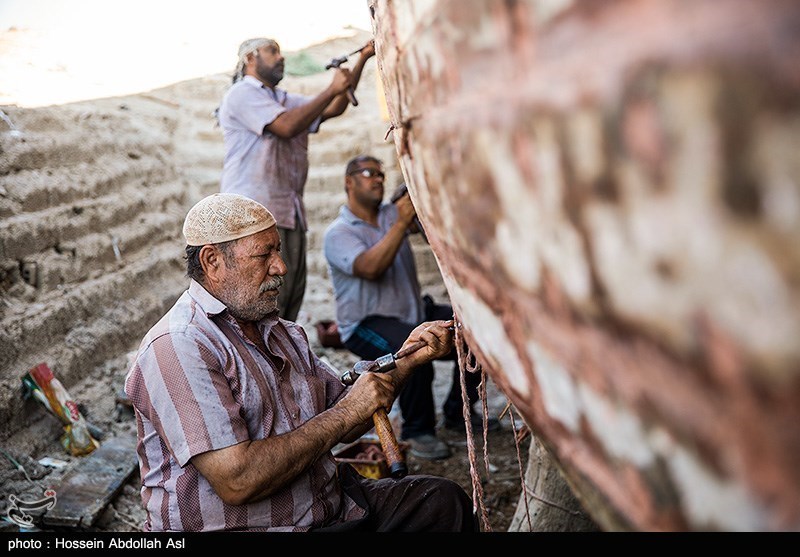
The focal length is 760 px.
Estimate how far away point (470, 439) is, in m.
1.384
